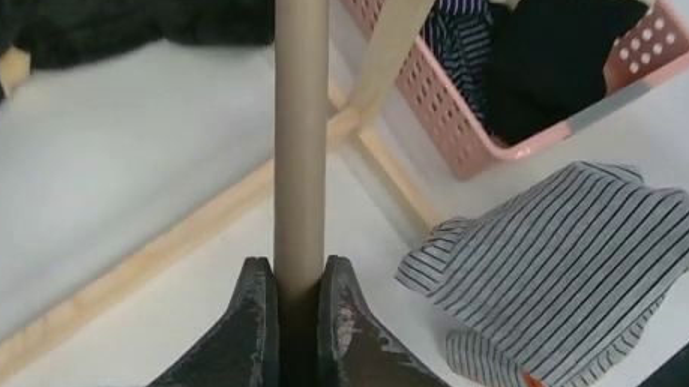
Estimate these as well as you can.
Suppose a robot must pull the striped cloth near 551,272, not push it, so it ends up further off-centre in the image. Which side of the striped cloth near 551,272 should the gripper hold, right or left?

right

Would pulling the striped cloth near 551,272 to the left bring it closer to the centre of the photo?

yes

